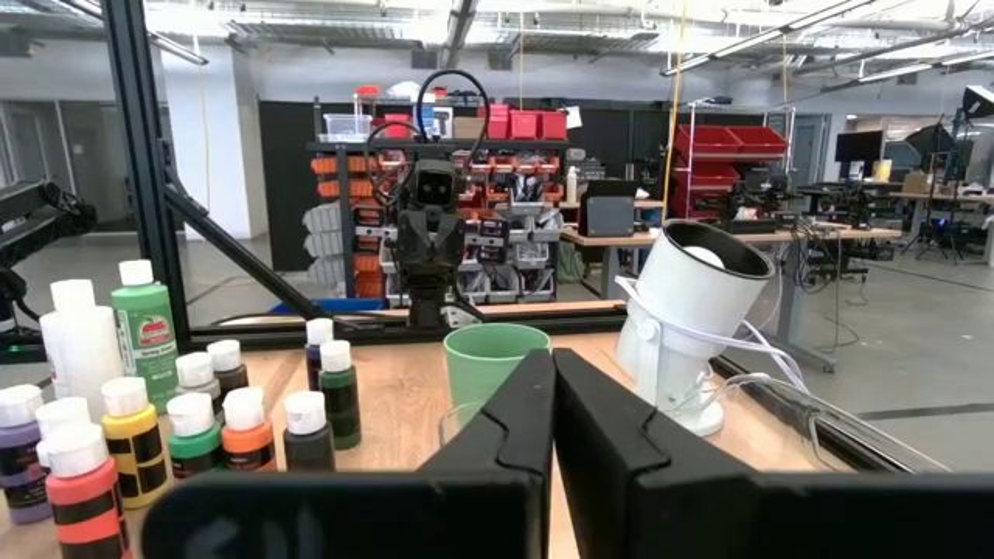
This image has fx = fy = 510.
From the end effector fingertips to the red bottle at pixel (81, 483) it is 34cm.
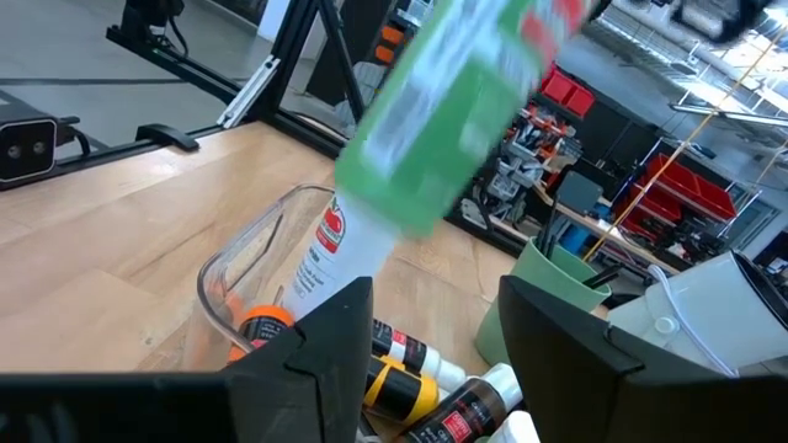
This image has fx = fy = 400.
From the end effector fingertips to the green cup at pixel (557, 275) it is 27cm.
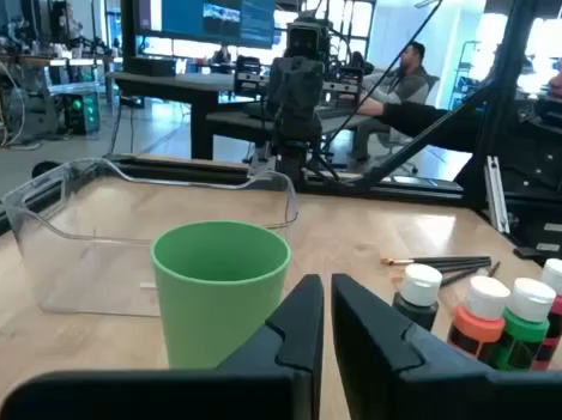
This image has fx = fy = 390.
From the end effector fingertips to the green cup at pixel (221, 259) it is 18cm.
